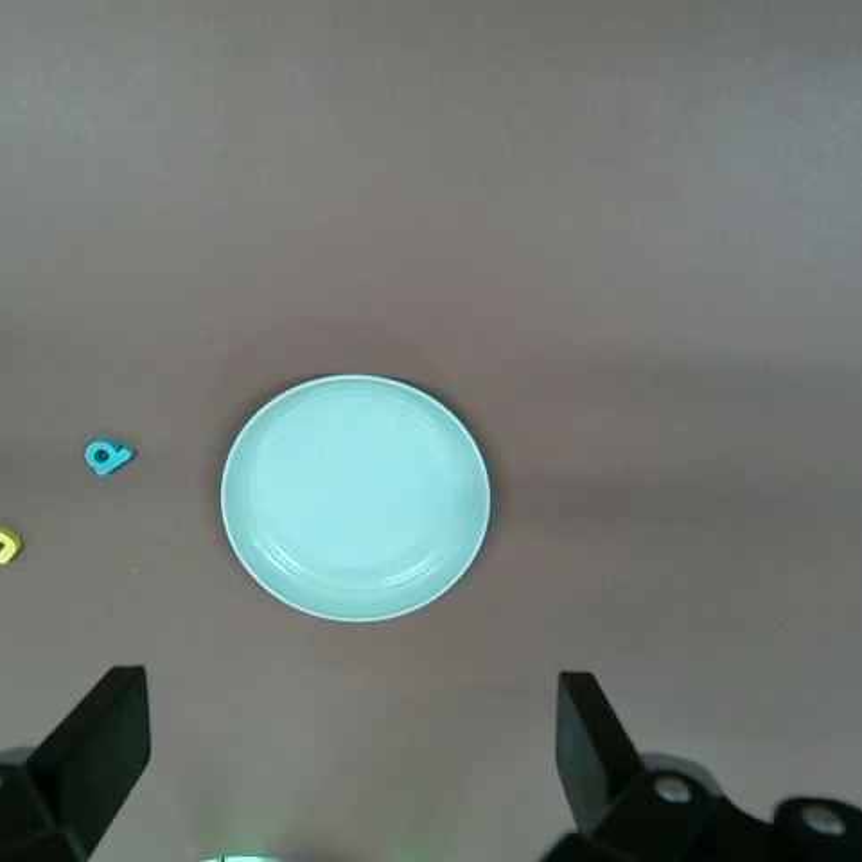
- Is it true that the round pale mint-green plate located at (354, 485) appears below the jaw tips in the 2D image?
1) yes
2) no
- 2)
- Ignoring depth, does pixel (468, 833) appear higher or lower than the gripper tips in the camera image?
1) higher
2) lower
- 2)
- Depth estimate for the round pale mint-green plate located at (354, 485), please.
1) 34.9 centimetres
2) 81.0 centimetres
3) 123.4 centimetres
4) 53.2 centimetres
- 4)
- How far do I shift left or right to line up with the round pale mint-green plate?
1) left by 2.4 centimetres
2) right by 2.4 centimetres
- 1)
